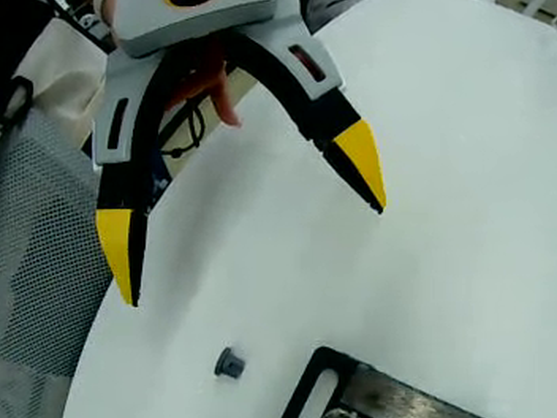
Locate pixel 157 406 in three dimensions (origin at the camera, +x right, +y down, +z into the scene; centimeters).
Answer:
(-9.3, 12.5, 19.5)

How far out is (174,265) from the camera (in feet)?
0.80

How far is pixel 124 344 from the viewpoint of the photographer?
0.741 ft

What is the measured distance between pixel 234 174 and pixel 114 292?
0.14 m

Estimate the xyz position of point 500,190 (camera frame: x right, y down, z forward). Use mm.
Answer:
(156, -21, 204)

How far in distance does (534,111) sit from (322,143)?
0.22 m

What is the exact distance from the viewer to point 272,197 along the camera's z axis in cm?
24.8

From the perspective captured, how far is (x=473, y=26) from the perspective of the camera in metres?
0.33

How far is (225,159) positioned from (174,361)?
0.16m

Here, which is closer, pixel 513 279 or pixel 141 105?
pixel 141 105

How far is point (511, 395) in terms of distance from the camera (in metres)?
0.14

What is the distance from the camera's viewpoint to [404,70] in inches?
11.56

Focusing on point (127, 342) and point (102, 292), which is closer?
point (127, 342)

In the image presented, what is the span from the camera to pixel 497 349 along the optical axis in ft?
0.50

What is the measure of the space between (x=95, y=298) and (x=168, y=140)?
126.6 cm

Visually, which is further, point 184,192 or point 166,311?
point 184,192

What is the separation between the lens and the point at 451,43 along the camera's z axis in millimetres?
310
